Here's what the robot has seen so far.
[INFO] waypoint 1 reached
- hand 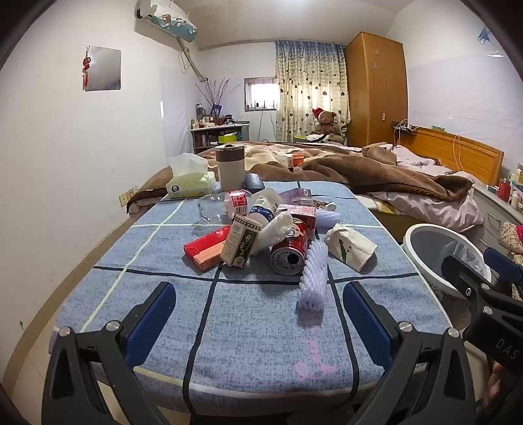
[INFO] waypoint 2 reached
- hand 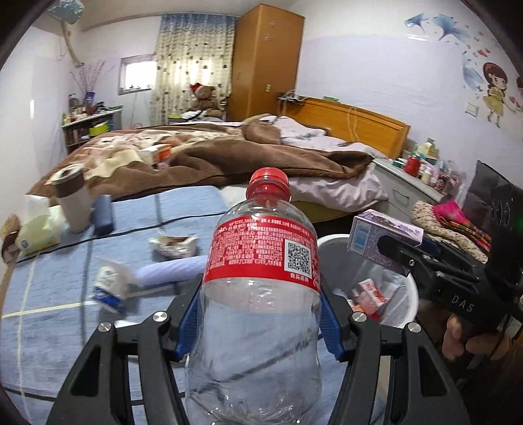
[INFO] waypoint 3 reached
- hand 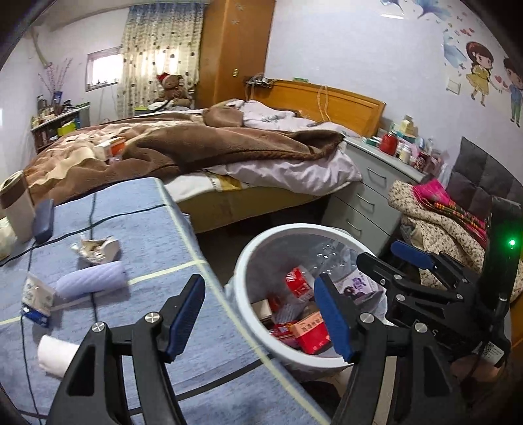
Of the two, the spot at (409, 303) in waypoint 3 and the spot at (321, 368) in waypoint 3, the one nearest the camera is the spot at (409, 303) in waypoint 3.
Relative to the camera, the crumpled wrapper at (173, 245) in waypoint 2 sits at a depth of 29.9 centimeters.
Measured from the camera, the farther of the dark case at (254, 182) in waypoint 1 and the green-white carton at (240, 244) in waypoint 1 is the dark case.
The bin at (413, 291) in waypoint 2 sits 28.3 centimeters from the camera.
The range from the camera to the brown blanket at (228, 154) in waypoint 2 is 72.6 centimeters.
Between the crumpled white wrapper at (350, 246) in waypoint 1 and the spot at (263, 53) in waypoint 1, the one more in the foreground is the crumpled white wrapper at (350, 246) in waypoint 1.
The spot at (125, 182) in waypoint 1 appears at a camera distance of 133.6 centimeters.
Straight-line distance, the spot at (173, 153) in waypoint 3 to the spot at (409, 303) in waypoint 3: 73.2 centimeters.
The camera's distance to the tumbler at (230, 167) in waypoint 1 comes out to 54.1 centimeters.
